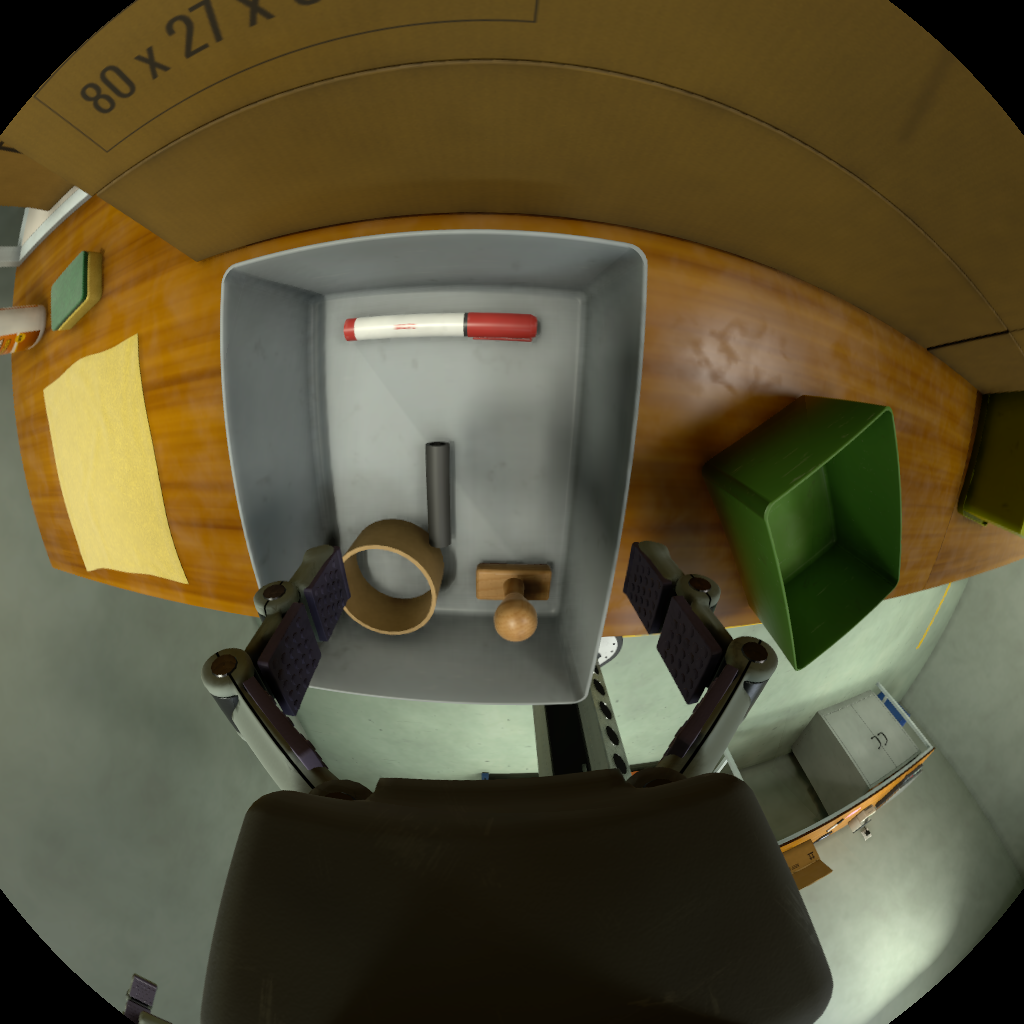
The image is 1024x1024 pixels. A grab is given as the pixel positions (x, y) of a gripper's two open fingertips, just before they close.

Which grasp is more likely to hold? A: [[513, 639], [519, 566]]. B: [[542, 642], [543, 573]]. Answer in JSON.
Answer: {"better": "A", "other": "slips"}

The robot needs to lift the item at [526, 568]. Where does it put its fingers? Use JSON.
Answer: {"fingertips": [[484, 609], [544, 603]]}

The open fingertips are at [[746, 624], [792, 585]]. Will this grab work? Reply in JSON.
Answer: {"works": true}

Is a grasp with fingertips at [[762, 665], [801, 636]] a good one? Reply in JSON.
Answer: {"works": false, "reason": "finger_hits_object"}

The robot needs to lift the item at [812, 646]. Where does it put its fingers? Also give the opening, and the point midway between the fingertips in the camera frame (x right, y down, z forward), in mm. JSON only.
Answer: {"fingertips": [[737, 589], [786, 559]], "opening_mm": 51, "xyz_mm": [197, 49, 254]}

